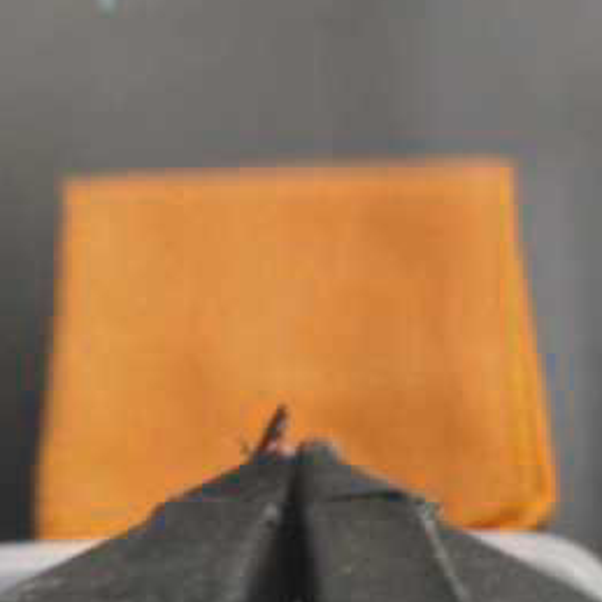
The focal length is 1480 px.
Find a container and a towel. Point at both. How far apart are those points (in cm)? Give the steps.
Container: at (584, 559), depth ≈ 38.6 cm
Towel: at (296, 301), depth ≈ 49.1 cm
Gap in the image plane ≈ 10.8 cm
Depth gap = 49.1 − 38.6 = 10.5 cm
Total distance = √(gap in the image plane² + depth gap²) = √(10.8² + 10.5²) = 15.1 cm
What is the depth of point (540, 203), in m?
0.517
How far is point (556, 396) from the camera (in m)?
0.484
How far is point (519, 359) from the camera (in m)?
0.483
